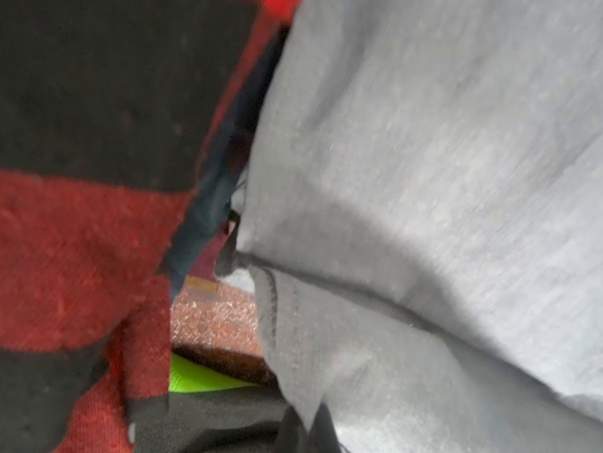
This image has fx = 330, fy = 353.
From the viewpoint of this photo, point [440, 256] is 13 centimeters away.
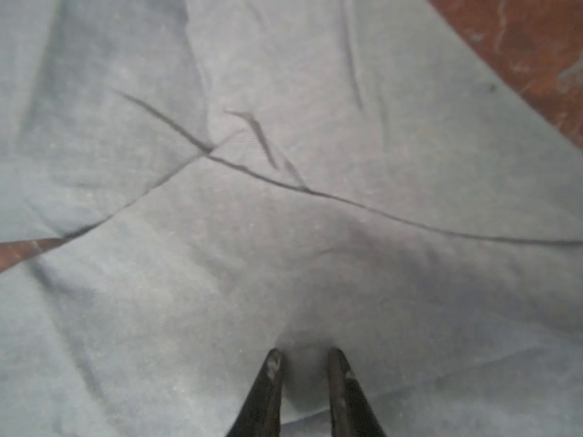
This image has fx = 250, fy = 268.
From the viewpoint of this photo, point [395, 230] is 9 centimeters away.
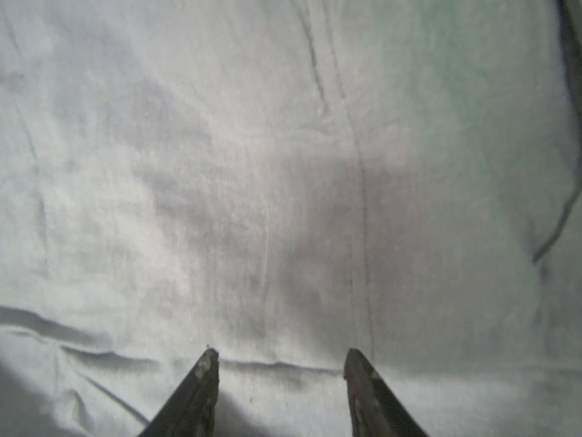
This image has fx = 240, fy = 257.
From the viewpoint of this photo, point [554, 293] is 11 centimeters away.
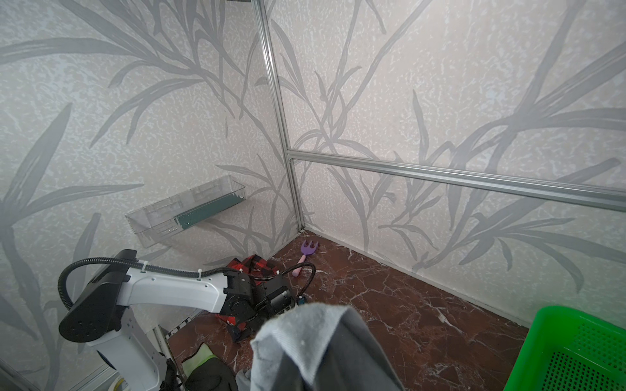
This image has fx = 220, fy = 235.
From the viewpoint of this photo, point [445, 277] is 76 centimeters away.
